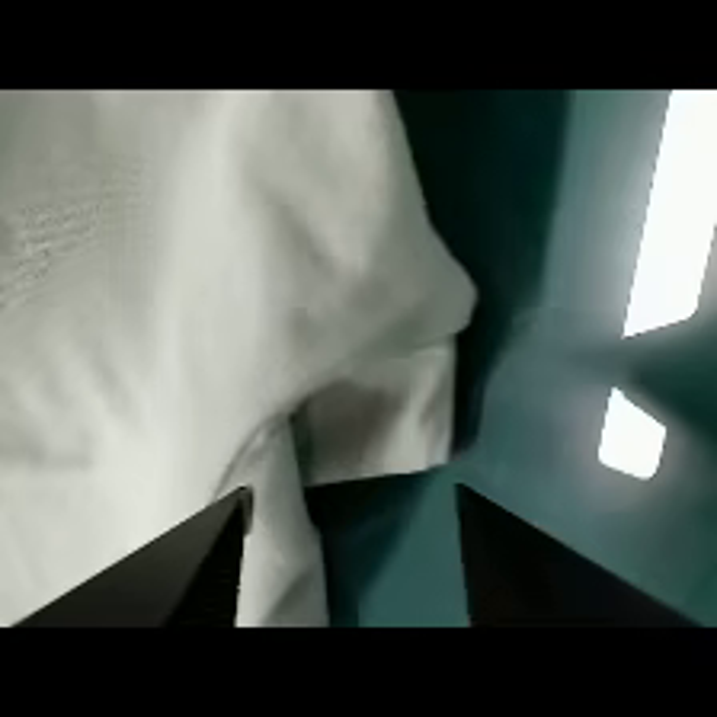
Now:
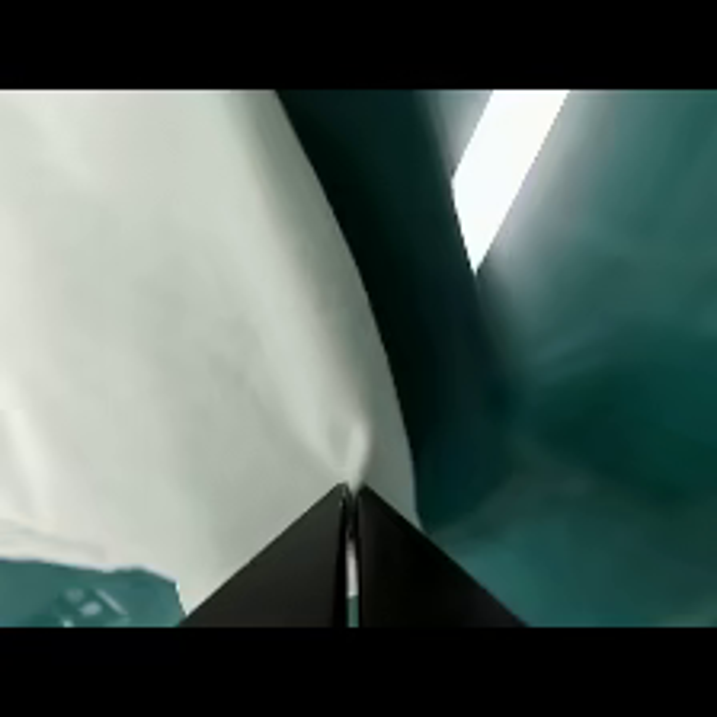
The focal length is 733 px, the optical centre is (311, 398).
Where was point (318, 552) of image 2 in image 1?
on the gripper
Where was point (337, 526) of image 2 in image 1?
on the gripper
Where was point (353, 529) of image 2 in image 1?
on the gripper
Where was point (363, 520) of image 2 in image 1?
on the gripper
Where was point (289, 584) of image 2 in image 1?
on the gripper
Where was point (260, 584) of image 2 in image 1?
on the gripper
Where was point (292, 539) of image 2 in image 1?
on the gripper
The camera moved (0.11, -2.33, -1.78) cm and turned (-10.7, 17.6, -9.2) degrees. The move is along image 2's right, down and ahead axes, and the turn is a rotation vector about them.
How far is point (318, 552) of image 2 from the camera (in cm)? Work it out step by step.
Match in image 1: it moves with the camera, so can't triangulate
Depth ≈ 12.9 cm
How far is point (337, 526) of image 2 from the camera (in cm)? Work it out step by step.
Match in image 1: it moves with the camera, so can't triangulate
Depth ≈ 14.1 cm
